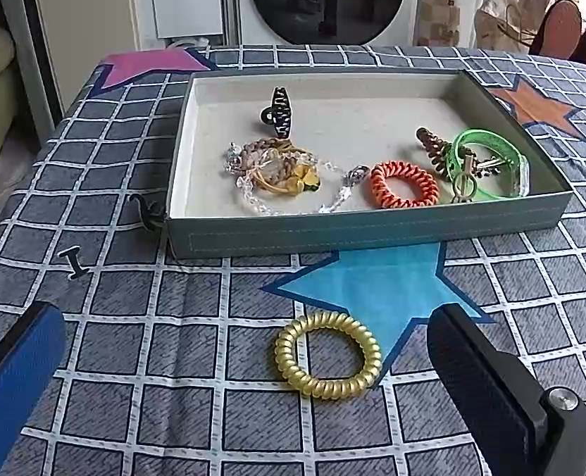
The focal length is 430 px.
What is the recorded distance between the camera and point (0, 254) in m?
0.263

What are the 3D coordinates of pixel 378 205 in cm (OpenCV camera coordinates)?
(6.2, -2.3, 31.0)

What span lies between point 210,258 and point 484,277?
178mm

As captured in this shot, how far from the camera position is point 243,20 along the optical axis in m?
1.225

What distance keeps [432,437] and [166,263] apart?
18.7cm

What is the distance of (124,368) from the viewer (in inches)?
8.46

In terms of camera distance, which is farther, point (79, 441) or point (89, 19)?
point (89, 19)

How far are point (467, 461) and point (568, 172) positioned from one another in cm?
29.4

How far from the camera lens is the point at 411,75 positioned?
41.6 centimetres

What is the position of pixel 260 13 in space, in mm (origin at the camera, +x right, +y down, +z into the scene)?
(-90, -689, 1213)

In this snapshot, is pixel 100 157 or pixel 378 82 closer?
pixel 100 157

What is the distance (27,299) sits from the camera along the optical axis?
242mm

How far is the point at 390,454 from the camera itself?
18.8 cm

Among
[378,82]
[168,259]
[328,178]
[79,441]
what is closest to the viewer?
[79,441]

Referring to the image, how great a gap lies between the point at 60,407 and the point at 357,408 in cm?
15.3

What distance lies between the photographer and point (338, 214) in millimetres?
254

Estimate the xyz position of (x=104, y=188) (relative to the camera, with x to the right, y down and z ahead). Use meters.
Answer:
(-0.149, -0.037, 0.321)

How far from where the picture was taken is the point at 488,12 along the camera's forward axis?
94.1 centimetres

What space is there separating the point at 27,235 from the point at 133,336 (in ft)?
0.426

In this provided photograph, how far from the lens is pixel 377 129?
382 millimetres

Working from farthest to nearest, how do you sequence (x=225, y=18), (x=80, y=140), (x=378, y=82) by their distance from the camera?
1. (x=225, y=18)
2. (x=378, y=82)
3. (x=80, y=140)

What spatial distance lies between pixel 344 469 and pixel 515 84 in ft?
1.623
